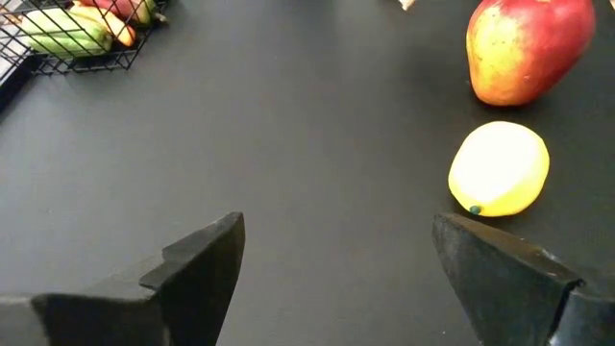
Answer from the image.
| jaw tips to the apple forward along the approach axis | 125 mm |
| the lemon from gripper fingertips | 130 mm |
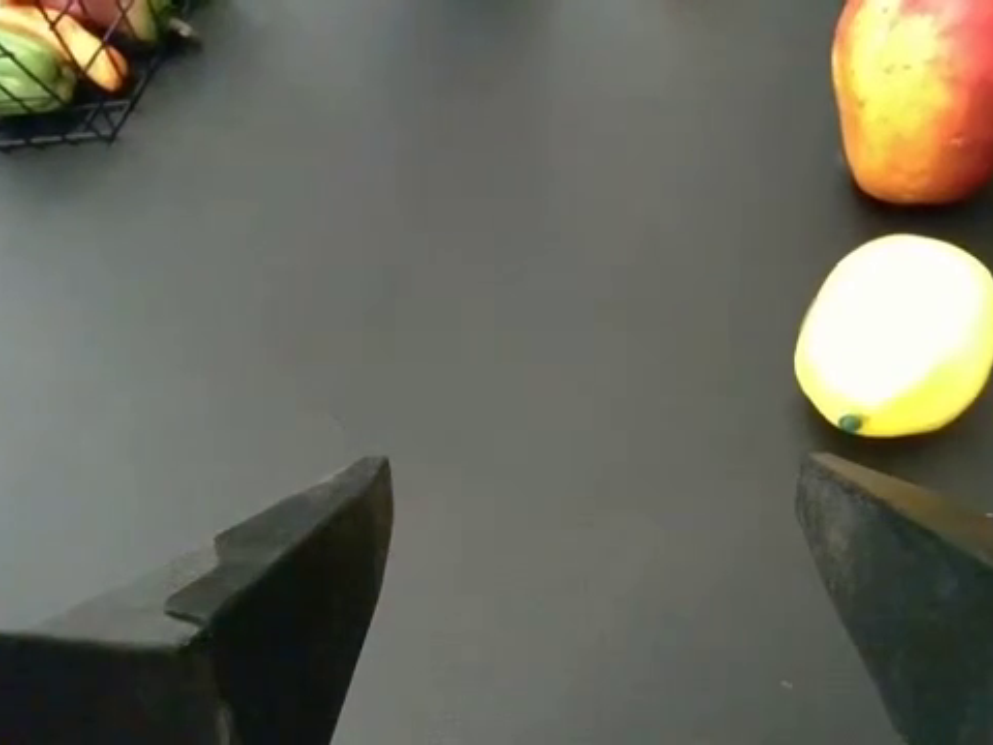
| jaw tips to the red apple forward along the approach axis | 132 mm |
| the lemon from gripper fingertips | 126 mm |
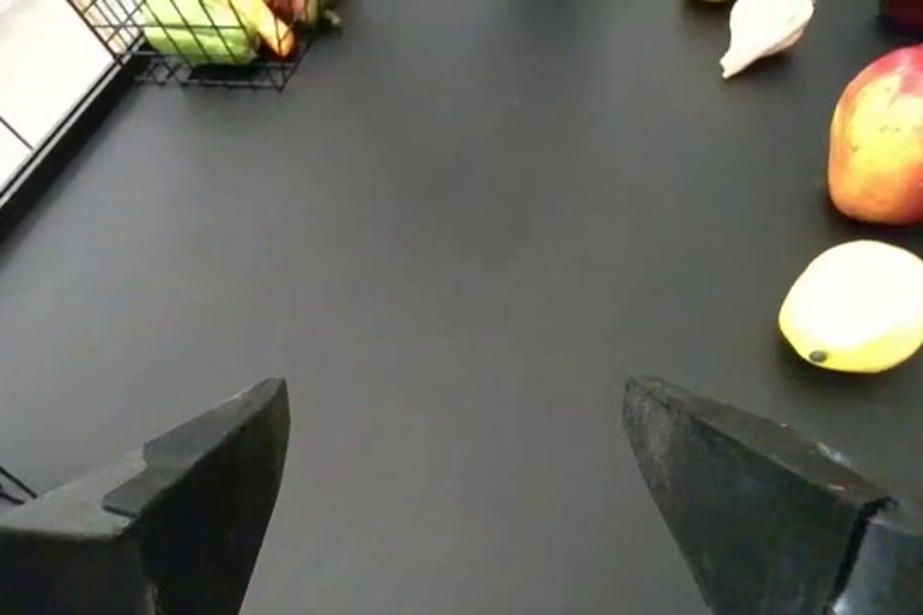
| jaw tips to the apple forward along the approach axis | 181 mm |
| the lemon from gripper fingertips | 229 mm |
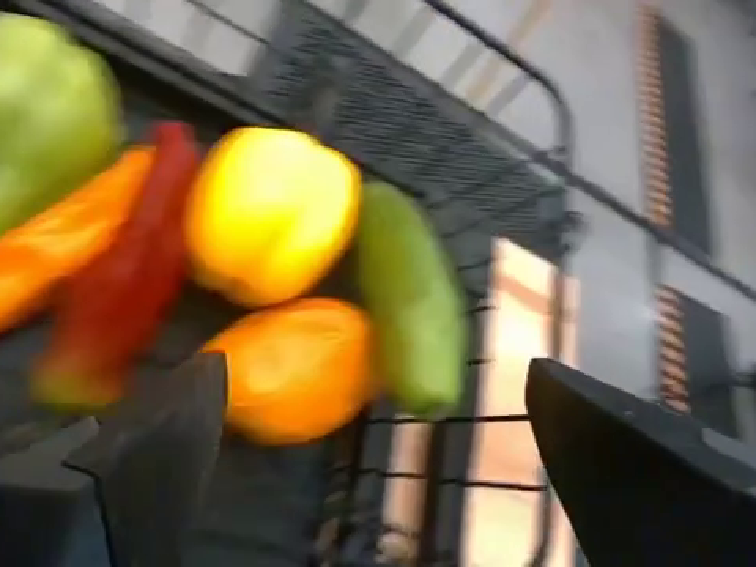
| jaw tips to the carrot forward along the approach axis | 95 mm |
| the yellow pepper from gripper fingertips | 125 mm |
